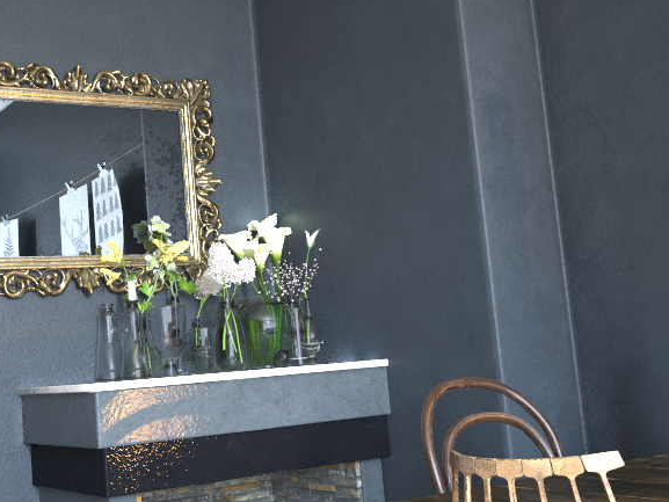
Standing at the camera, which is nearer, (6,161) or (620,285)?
(620,285)

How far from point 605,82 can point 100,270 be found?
1649 millimetres

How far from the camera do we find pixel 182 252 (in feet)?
11.7

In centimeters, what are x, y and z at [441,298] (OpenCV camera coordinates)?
(31, 14, 307)

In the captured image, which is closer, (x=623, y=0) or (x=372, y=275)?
(x=623, y=0)

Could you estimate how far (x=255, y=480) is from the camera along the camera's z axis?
3593 millimetres

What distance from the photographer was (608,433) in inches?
117

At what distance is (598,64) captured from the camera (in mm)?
2972

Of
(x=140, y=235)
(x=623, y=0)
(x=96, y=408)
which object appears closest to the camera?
(x=96, y=408)

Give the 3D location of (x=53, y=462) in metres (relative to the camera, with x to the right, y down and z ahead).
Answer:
(-0.83, 0.63, 3.02)

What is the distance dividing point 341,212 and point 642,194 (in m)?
1.01

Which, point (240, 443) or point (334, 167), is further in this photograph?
point (334, 167)

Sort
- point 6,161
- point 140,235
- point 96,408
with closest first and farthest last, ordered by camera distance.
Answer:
point 96,408 < point 6,161 < point 140,235

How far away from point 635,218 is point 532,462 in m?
1.70

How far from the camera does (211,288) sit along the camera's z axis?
349 cm

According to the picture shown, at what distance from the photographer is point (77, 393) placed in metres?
2.81

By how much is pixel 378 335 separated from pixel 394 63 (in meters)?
0.86

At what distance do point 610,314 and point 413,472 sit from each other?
761 millimetres

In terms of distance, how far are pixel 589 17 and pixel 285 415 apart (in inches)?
56.9

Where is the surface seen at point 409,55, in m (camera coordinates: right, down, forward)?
(0.23, -0.60, 3.17)

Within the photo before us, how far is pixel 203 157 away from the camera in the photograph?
145 inches

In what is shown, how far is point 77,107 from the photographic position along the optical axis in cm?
340

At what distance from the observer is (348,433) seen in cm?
319
